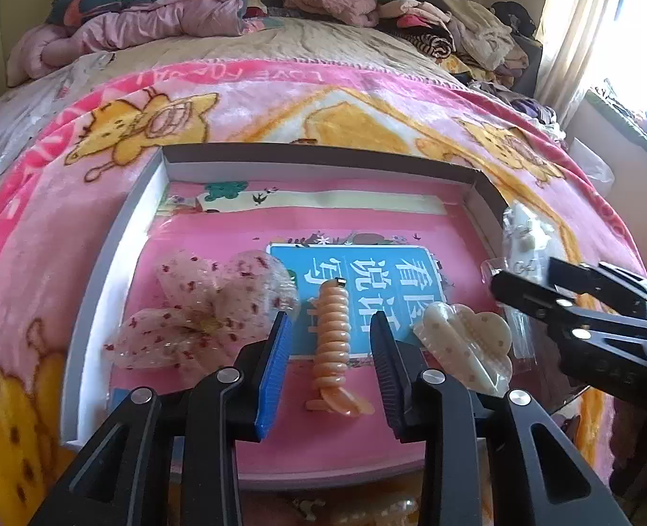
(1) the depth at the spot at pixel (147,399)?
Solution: 6.3 centimetres
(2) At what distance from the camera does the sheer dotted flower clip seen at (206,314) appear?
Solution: 13.6 centimetres
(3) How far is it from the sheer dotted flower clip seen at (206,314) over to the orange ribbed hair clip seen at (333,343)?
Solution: 6.6 centimetres
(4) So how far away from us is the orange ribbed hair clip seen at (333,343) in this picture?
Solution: 14.7 centimetres
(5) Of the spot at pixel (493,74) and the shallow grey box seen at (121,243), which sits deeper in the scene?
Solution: the spot at pixel (493,74)
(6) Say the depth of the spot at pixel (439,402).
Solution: 6.6 centimetres
